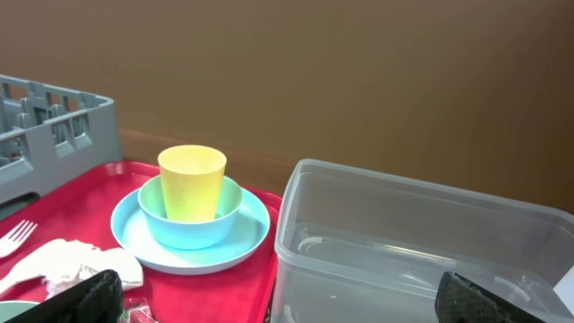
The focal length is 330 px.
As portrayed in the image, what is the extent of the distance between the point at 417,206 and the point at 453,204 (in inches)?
1.59

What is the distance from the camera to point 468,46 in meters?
0.51

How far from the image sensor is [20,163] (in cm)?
36.0

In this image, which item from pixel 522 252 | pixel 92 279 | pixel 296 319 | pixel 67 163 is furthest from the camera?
pixel 67 163

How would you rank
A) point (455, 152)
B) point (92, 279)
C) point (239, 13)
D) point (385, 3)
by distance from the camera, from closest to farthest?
point (92, 279) < point (385, 3) < point (239, 13) < point (455, 152)

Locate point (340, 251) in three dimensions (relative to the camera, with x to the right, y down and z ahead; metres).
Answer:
(0.065, 0.111, 0.401)

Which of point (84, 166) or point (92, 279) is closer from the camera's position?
point (92, 279)

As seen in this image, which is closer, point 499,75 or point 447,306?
point 447,306

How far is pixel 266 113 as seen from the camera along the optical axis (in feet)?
2.00

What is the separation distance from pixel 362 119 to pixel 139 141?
418 mm

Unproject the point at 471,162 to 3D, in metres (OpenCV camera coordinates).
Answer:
(0.327, 0.001, 0.585)

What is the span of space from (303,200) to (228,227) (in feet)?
0.33

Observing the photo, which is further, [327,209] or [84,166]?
[84,166]

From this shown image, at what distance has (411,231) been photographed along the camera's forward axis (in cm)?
40.9

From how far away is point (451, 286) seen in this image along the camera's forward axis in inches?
3.46

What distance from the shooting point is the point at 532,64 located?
50.8cm

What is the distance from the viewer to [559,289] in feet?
1.16

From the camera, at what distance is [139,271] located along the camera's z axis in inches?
11.87

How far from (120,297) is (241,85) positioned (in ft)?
1.75

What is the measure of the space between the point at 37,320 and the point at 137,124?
26.01 inches

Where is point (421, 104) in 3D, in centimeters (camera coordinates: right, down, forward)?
(22.6, -9.6, 55.9)

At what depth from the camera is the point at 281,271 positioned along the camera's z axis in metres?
0.24

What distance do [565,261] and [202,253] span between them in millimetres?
391
